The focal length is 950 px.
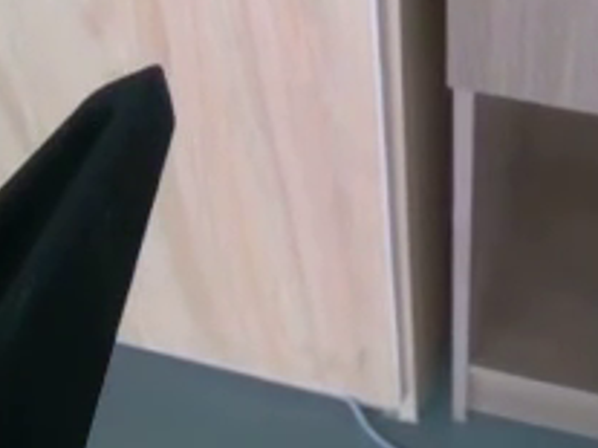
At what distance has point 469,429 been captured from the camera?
1.018 metres

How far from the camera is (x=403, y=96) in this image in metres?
0.613

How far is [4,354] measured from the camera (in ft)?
0.299

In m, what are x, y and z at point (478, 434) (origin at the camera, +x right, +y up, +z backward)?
(0.193, -0.220, -1.014)

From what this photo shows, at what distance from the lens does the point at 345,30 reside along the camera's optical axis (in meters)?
0.573

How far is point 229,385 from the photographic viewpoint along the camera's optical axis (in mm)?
1058

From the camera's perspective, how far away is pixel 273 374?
3.239 feet

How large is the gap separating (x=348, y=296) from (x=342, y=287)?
15mm

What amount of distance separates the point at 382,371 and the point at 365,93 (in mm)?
369

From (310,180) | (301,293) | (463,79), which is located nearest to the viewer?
(463,79)

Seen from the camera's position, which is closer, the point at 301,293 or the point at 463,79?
the point at 463,79

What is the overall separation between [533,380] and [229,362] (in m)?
0.304

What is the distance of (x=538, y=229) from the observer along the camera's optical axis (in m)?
0.995

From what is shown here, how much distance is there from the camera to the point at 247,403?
1.047m

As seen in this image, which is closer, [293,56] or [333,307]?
[293,56]

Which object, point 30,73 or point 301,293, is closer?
point 30,73

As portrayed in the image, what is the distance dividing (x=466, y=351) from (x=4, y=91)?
45.3 centimetres

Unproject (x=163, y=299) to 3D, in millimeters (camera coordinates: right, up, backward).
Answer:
(-119, -67, -934)

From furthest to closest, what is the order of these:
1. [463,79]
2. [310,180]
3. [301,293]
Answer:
[301,293]
[310,180]
[463,79]

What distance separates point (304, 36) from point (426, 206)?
0.217 meters

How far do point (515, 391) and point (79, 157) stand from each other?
0.889m

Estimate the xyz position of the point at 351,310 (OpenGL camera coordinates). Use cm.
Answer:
(5.0, -7.3, -83.6)

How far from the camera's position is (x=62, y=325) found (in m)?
0.102
